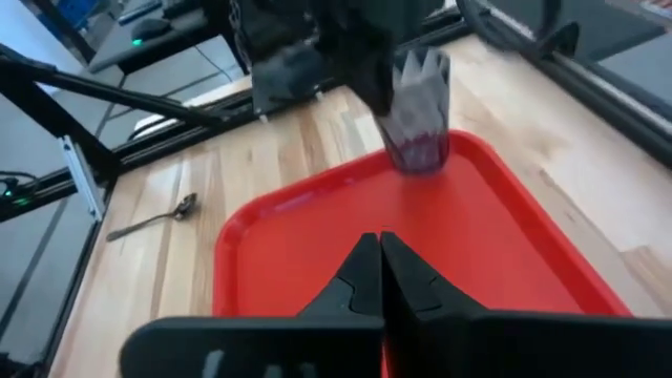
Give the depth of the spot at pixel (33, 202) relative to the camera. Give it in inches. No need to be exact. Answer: Roughly 25 in.
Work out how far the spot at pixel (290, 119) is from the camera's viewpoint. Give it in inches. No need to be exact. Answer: Roughly 23 in from the viewpoint.
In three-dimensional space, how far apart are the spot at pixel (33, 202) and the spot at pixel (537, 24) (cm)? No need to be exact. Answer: roughly 94 cm
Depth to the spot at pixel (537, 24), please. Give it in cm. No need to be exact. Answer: Roughly 52 cm from the viewpoint.
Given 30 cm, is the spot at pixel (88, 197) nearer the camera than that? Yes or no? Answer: No
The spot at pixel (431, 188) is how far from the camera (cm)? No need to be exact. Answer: Around 41 cm.
